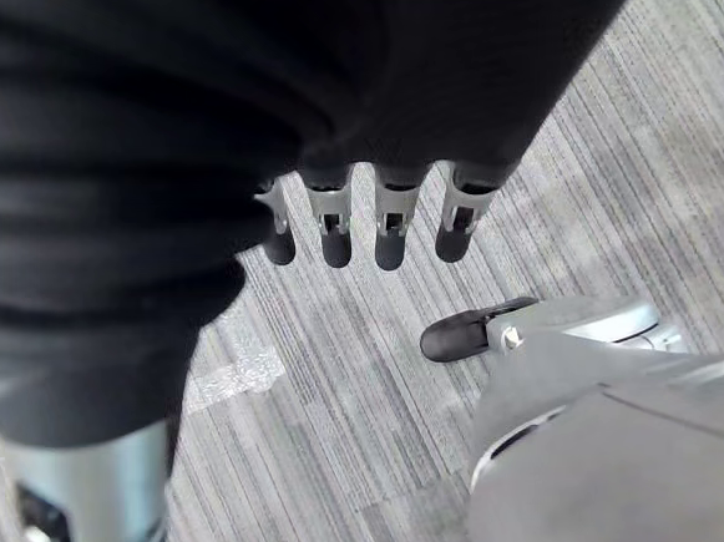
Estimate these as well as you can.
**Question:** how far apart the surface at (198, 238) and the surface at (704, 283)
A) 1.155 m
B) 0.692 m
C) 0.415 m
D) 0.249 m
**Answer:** B

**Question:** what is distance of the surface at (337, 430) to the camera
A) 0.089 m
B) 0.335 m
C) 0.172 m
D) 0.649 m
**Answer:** D

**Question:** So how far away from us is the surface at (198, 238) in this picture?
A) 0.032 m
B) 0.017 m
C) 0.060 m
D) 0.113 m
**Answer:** C

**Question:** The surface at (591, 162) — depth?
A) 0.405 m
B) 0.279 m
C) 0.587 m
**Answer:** C

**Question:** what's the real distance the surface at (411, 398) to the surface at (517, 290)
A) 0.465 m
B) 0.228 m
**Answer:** B

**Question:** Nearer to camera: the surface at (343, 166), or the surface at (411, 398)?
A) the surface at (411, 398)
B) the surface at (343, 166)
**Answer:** B

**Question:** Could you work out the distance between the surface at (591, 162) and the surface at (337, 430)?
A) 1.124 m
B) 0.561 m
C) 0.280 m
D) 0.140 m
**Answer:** B

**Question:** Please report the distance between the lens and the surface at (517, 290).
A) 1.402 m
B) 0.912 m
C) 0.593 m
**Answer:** C

